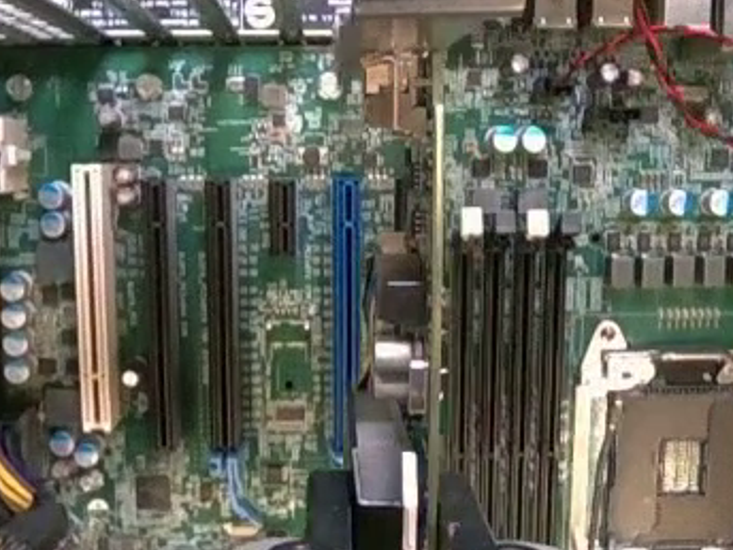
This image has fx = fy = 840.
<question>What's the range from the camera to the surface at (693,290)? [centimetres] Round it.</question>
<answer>From the viewpoint of this photo, the surface at (693,290) is 29 cm away.</answer>
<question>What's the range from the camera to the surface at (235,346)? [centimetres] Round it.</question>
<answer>From the viewpoint of this photo, the surface at (235,346) is 27 cm away.</answer>
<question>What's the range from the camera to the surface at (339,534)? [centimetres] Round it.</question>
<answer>From the viewpoint of this photo, the surface at (339,534) is 12 cm away.</answer>
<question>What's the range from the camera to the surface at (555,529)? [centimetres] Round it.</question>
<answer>From the viewpoint of this photo, the surface at (555,529) is 29 cm away.</answer>
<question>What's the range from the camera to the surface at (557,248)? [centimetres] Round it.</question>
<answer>From the viewpoint of this photo, the surface at (557,248) is 27 cm away.</answer>
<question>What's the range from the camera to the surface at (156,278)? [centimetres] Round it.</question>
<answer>From the viewpoint of this photo, the surface at (156,278) is 27 cm away.</answer>
